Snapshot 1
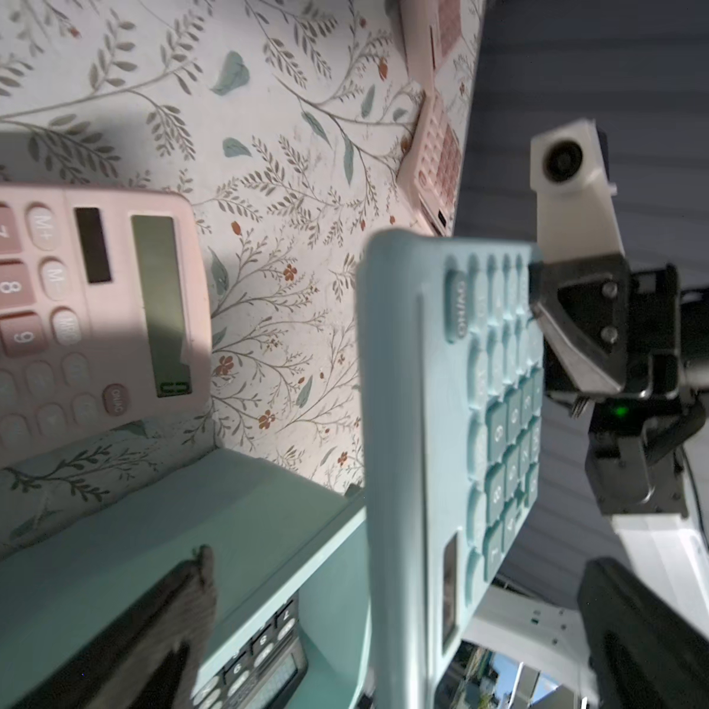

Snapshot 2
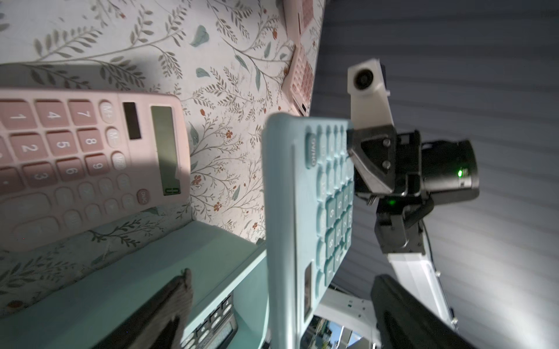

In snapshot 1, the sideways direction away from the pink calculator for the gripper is right.
